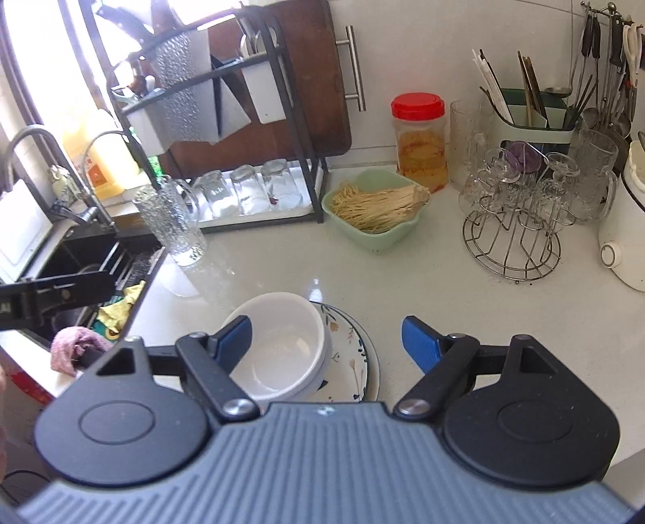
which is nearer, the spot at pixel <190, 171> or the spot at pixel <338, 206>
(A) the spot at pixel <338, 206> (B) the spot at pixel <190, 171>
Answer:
(A)
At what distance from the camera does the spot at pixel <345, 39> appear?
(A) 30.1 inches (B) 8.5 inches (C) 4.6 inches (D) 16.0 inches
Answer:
(D)
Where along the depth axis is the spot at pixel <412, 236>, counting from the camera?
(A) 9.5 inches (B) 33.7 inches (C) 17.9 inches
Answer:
(C)
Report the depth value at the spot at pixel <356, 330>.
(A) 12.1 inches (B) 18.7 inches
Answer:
(A)
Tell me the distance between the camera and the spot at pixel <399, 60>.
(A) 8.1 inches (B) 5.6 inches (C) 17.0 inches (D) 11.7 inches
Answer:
(C)
